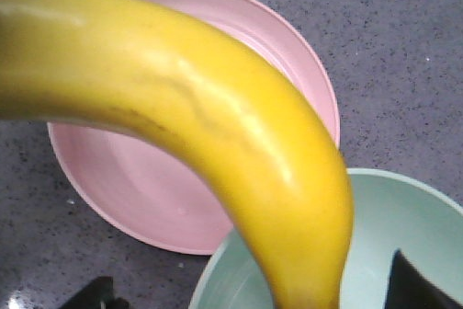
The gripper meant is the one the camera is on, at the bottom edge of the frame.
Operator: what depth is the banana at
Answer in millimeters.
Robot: Roughly 121 mm.
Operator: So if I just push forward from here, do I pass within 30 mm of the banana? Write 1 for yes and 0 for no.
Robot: 0
